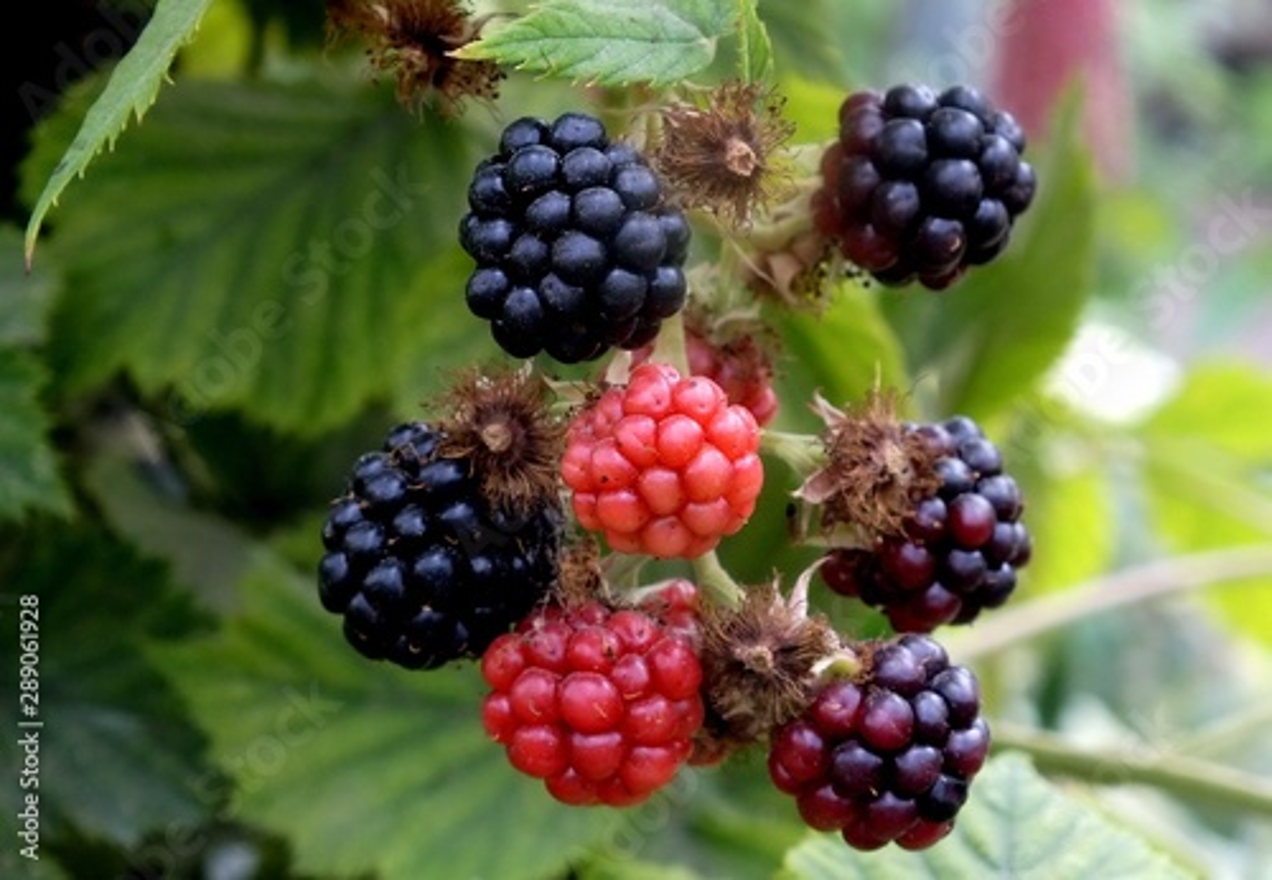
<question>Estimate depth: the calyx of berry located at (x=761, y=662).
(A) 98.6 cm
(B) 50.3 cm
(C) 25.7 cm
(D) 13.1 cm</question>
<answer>(C)</answer>
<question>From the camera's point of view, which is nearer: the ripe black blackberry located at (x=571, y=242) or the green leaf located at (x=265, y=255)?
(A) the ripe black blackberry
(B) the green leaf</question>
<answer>(A)</answer>
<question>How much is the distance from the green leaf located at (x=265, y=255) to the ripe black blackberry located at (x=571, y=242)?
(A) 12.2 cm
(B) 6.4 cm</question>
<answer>(A)</answer>
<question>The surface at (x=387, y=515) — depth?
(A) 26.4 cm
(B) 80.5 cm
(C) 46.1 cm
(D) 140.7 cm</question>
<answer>(A)</answer>
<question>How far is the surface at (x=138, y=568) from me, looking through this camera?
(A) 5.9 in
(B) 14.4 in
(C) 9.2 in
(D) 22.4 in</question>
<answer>(B)</answer>
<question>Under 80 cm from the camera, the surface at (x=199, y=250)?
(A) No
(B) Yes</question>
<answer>(B)</answer>
